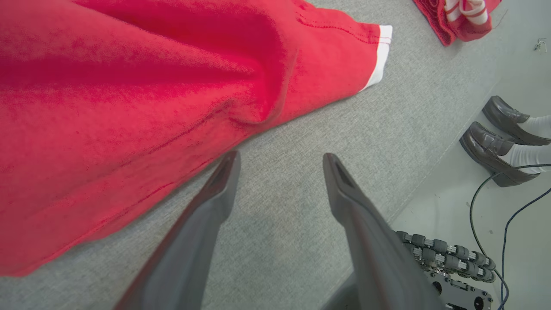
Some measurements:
Q1. Does the camera see the point at (319, 48) at a greater distance than the point at (493, 19)? Write 1 for yes and 0 for no.
A1. 0

Q2. I want to know how far the point at (493, 19) is from the point at (219, 214). (in centimeters)
A2. 43.6 centimetres

Q3. Report the depth value at the point at (219, 214). (in centimeters)
A3. 7.9 centimetres

Q4. How far off is the point at (436, 161) from whoever took this picture? (in centimeters)
A4. 19.8 centimetres

